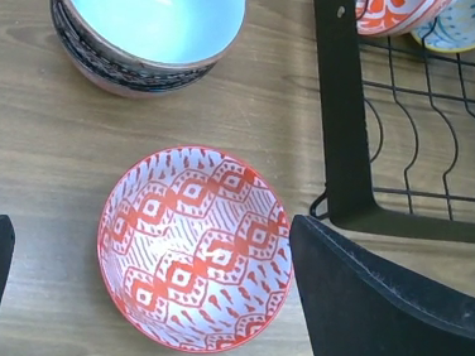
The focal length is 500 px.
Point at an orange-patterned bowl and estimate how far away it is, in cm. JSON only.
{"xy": [195, 254], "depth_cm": 32.6}
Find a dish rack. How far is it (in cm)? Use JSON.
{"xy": [450, 147], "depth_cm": 42.5}
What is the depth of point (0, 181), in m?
0.319
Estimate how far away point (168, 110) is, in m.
0.366
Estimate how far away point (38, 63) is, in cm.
35.1
